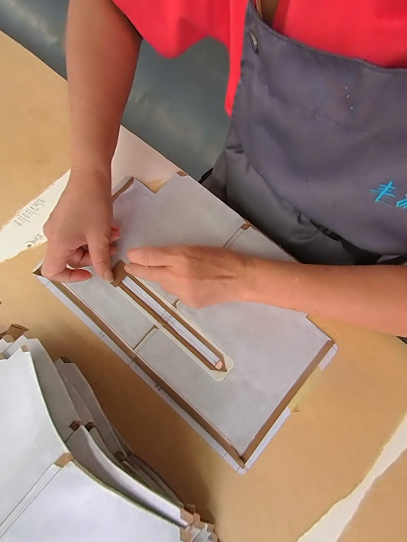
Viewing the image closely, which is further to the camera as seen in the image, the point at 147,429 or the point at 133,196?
the point at 133,196

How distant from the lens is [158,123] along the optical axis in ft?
3.599

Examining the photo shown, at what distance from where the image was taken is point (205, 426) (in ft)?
0.895

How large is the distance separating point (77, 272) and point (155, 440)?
0.222 metres

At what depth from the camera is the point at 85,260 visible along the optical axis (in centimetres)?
29.0

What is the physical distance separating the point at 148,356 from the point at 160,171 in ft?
0.860

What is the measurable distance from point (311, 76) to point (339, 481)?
398 mm

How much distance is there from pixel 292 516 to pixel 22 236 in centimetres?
48.7

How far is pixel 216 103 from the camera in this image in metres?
1.195

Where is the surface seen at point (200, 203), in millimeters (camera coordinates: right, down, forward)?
(-4, -96, 326)

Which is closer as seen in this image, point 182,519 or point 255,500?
point 182,519

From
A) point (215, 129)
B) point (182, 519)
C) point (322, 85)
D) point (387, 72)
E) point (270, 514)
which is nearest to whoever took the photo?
point (387, 72)

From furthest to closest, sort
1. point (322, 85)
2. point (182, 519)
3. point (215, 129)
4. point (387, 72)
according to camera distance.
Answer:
point (215, 129)
point (182, 519)
point (322, 85)
point (387, 72)

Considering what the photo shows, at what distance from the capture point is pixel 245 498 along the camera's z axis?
258 millimetres

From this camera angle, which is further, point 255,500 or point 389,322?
point 255,500

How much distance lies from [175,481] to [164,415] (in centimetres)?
6.8

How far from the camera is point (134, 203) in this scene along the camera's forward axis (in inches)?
12.88

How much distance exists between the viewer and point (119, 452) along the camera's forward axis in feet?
0.737

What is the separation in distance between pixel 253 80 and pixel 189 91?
3.753 feet

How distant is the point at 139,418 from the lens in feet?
0.891

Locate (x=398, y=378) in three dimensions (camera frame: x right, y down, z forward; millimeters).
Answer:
(245, 135, 284)

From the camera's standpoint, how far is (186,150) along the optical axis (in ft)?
4.099

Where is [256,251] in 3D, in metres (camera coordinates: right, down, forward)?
(0.073, -0.027, 0.312)
